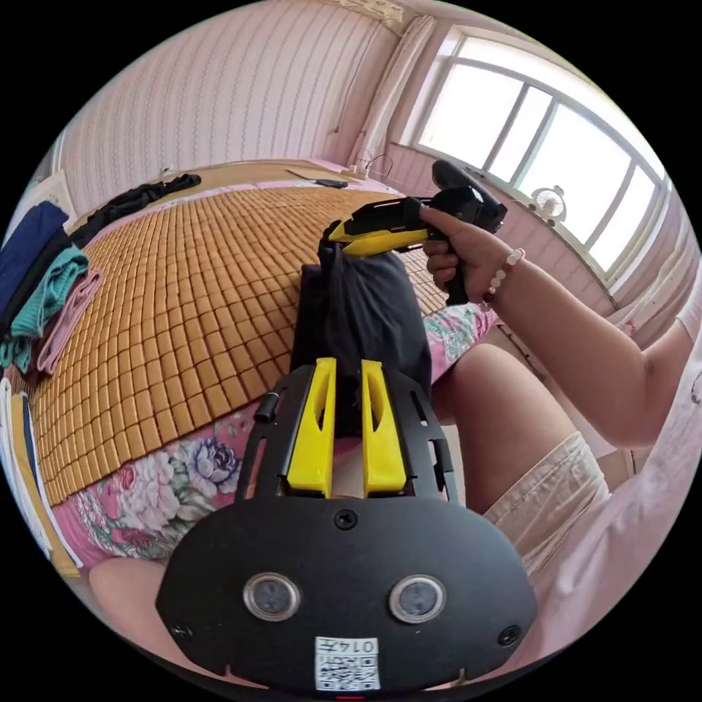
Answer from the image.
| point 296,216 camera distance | 464 millimetres. |
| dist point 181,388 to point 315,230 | 442 millimetres. |
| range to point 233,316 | 247 millimetres. |
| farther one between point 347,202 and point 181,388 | Point 347,202. |
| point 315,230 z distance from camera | 440 millimetres. |
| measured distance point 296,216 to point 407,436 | 592 millimetres. |
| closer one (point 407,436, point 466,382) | Point 407,436. |
